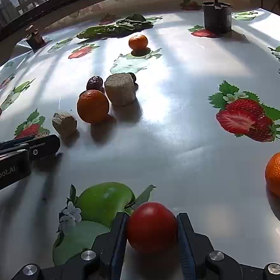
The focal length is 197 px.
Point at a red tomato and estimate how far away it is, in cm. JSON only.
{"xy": [151, 226], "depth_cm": 10.2}
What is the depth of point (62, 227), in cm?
14.1
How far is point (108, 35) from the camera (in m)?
0.383
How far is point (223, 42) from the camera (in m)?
0.270
